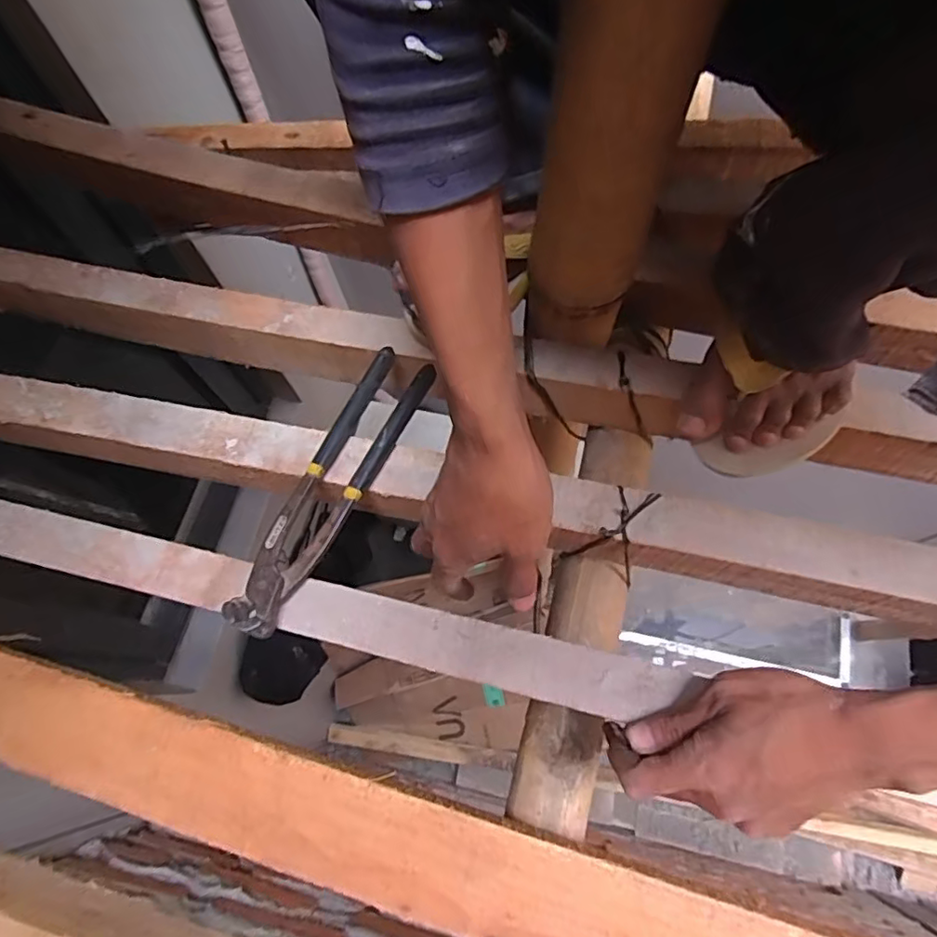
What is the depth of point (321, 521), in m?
0.377
